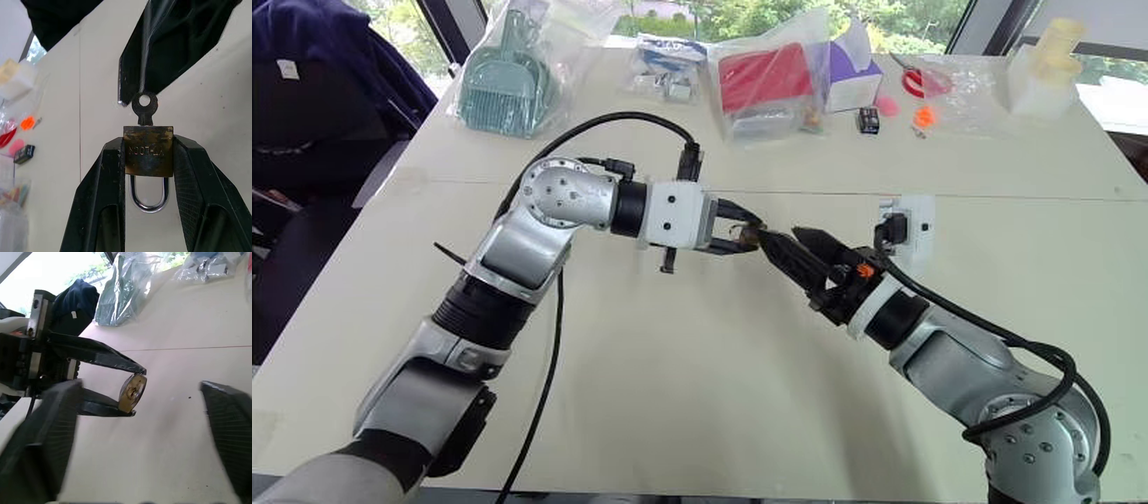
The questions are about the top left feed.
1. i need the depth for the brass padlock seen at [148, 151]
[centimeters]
9.5
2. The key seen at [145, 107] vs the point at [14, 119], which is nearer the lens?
key seen at [145, 107]
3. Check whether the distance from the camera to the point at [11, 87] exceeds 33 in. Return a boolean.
false
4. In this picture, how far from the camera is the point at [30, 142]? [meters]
0.434
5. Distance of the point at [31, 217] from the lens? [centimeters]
31.4
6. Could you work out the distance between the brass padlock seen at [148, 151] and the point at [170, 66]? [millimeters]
40
